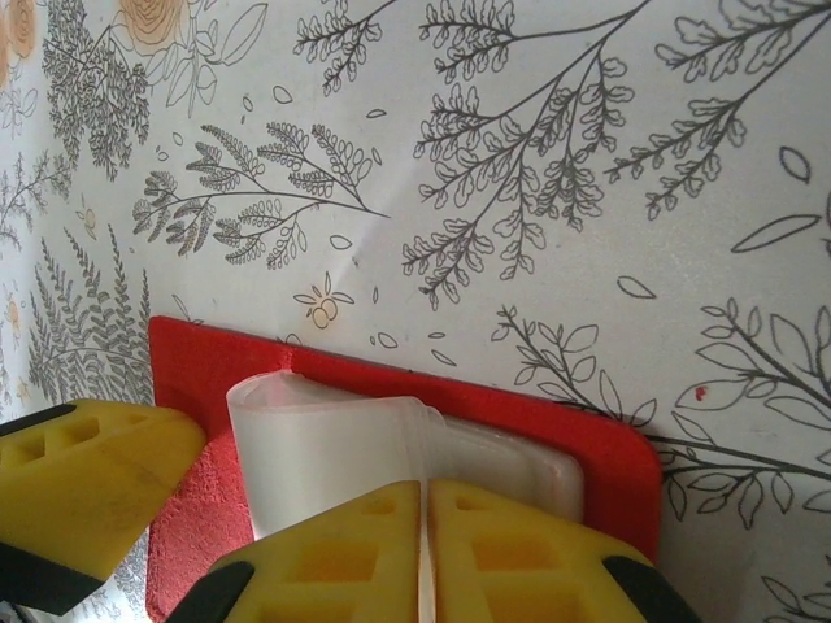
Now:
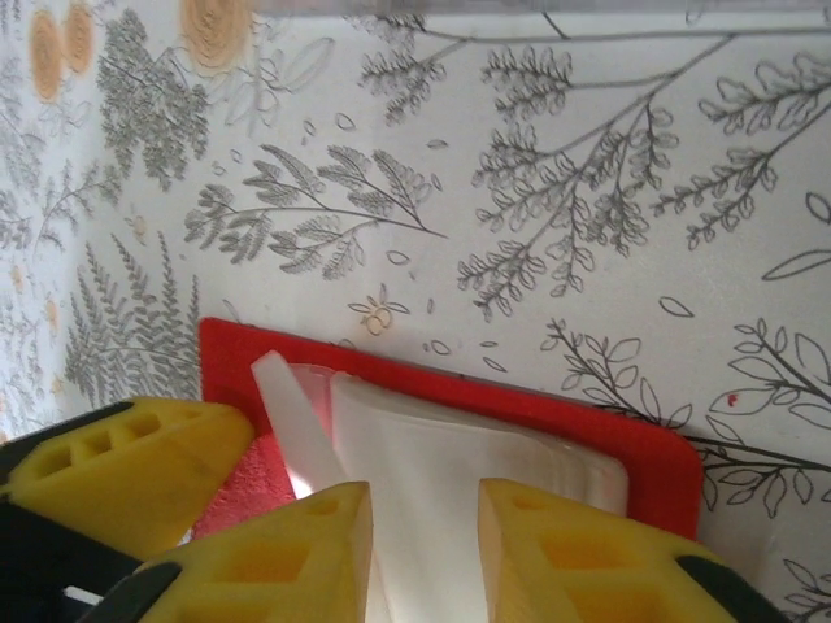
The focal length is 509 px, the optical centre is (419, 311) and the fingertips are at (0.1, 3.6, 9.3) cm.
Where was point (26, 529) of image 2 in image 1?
out of view
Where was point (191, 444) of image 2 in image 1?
[134, 450]
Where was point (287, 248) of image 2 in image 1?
[232, 237]
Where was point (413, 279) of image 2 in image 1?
[357, 266]
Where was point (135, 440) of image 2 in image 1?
[72, 446]
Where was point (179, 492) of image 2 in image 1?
[123, 502]
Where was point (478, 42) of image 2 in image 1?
out of view
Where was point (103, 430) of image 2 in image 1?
[38, 435]
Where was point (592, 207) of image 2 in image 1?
[541, 175]
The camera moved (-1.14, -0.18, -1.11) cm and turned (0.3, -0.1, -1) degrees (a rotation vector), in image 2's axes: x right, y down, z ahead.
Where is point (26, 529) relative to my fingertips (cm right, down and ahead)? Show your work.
Same point in image 1: out of view, so can't triangulate
Depth ≈ 13.2 cm
Right of the camera = (x − centre x) × depth / focal length = (26 − 419) × 13.2 / 509 = -10.2 cm
Down from the camera = (y − centre y) × depth / focal length = (529 − 311) × 13.2 / 509 = 5.7 cm
Offset = (right, down, depth) − fingertips = (-10.2, 5.7, 13.2) − (0.1, 3.6, 9.3) = (-10.3, 2.1, 3.9) cm
If I closed now, would that point be between the fingertips? no
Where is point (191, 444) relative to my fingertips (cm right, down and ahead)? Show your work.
Same point in image 1: (134, 450)
Lens distortion: small
Corrected for the turn = (134, 450) rotated by (-0.3, 0.1, 1) degrees = (132, 448)
Parallax in x = 132 − 191 = -59 px
Pixels from centre = 132 − 419 = -287 px
Depth = (focal length × move right − pixels from centre × move ahead) / parallax = (509 × (-1.14) − (-287) × (-1.11)) / (-59) = (-580.26 − 318.57) / (-59) = -898.83 / (-59) = 15.2 cm
Right of the camera = (x − centre x) × depth / focal length = (191 − 419) × 15.2 / 509 = -6.8 cm
Down from the camera = (y − centre y) × depth / focal length = (444 − 311) × 15.2 / 509 = 4.0 cm
Offset = (right, down, depth) − fingertips = (-6.8, 4.0, 15.2) − (0.1, 3.6, 9.3) = (-6.9, 0.4, 5.9) cm
If I closed now, would that point be between the fingertips? no
